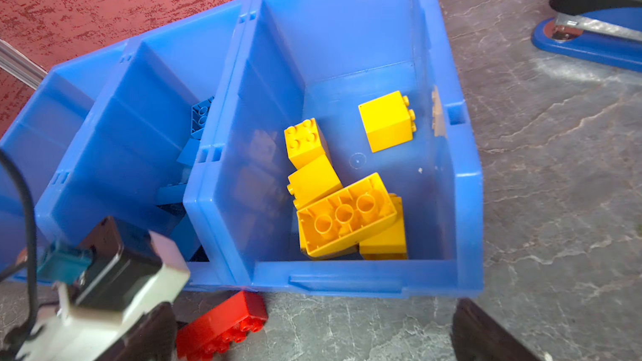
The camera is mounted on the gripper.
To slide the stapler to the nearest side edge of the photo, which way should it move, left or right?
right

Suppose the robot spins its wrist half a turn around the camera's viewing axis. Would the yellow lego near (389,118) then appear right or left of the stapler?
right

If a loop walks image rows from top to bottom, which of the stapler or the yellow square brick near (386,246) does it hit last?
the yellow square brick

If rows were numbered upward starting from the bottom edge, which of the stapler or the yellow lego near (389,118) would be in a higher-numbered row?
the stapler

